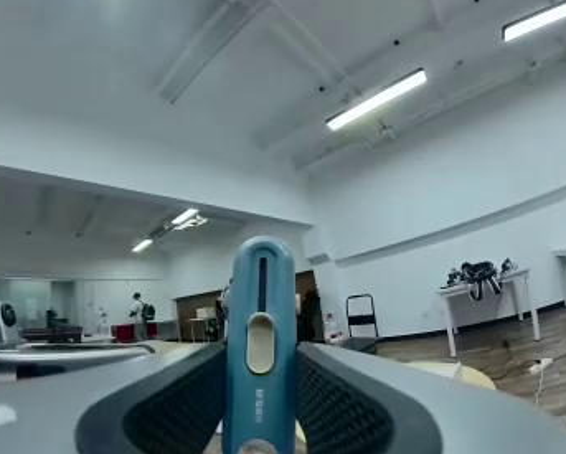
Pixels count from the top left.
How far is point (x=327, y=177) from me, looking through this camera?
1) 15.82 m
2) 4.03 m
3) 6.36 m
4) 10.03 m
2)
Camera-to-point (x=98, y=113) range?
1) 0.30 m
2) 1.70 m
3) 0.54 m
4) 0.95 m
2)
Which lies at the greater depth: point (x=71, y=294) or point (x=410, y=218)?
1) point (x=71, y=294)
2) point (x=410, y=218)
1)
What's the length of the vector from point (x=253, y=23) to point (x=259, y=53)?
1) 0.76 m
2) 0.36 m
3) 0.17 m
2)
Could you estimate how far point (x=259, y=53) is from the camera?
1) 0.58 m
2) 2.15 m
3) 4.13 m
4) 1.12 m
2)
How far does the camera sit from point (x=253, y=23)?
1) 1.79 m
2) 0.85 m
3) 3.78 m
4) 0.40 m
1)
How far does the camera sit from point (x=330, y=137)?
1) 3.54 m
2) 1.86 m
1)
